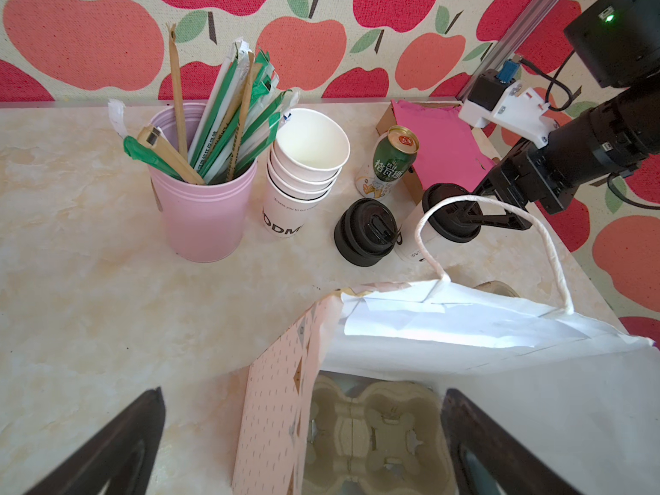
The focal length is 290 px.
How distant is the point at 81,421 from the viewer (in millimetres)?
267

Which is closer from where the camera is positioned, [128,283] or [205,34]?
[128,283]

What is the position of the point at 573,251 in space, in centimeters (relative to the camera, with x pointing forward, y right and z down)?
(73.4, 56.2, 0.7)

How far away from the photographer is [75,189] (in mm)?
350

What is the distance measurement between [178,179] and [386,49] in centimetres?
56.3

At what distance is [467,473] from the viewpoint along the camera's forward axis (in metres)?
0.088

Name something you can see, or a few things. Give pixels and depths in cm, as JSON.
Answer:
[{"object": "pulp cup carrier", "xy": [372, 431], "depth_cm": 35.0}]

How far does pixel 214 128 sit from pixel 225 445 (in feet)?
1.030

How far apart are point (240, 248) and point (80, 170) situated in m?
0.242

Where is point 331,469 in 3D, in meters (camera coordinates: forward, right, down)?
(0.323, 0.000, 0.226)

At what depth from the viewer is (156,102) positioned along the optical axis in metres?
0.480

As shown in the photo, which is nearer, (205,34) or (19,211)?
(19,211)

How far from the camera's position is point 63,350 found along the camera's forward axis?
282mm

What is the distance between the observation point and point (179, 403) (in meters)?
0.304

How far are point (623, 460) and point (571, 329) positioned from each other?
0.097 metres

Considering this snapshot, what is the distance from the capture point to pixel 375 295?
0.485ft

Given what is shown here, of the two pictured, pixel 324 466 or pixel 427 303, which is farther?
pixel 324 466

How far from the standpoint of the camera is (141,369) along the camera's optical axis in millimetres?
302
